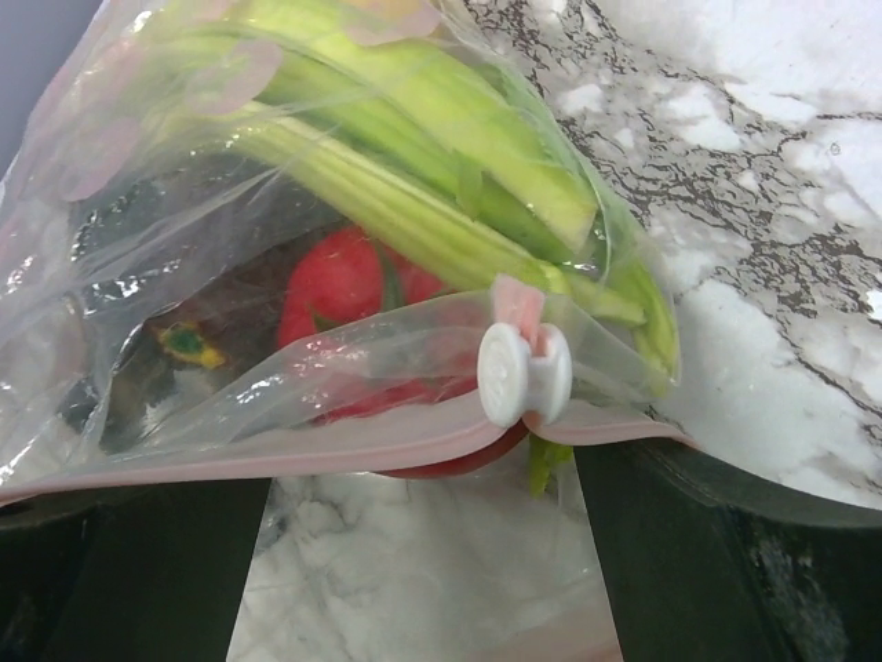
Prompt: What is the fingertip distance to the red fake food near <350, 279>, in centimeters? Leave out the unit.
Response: 4.0

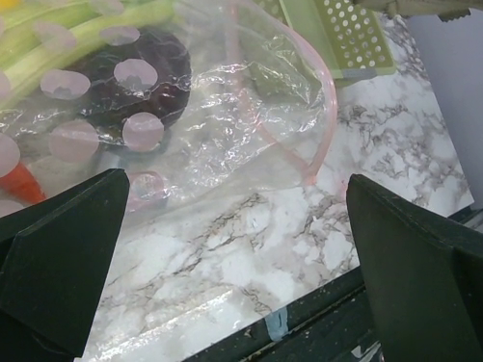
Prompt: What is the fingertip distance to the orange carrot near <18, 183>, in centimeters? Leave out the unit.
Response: 12.8

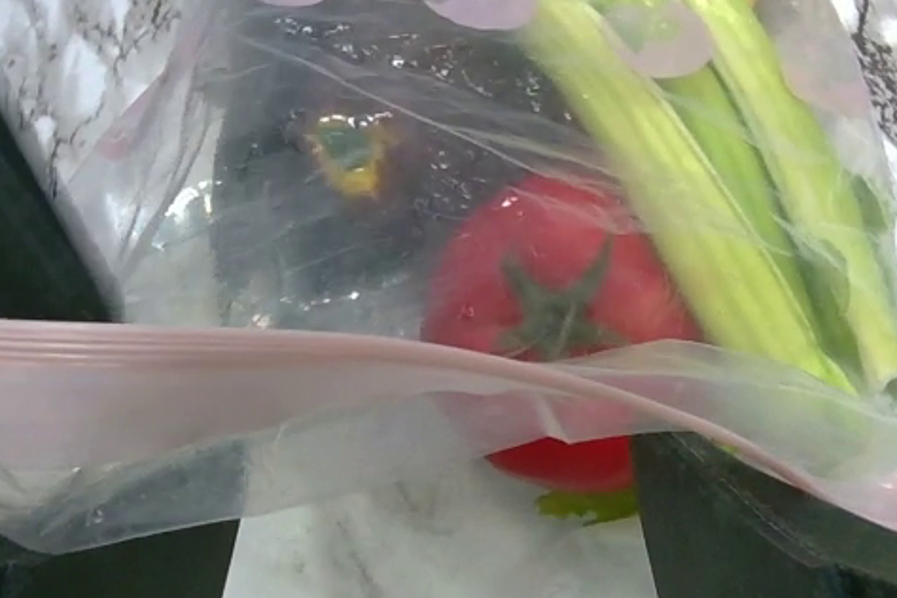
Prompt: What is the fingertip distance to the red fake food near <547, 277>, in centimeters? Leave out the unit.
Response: 5.0

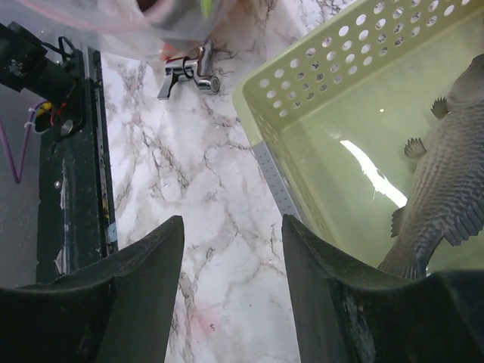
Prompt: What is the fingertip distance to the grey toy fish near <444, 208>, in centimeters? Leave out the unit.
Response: 13.5

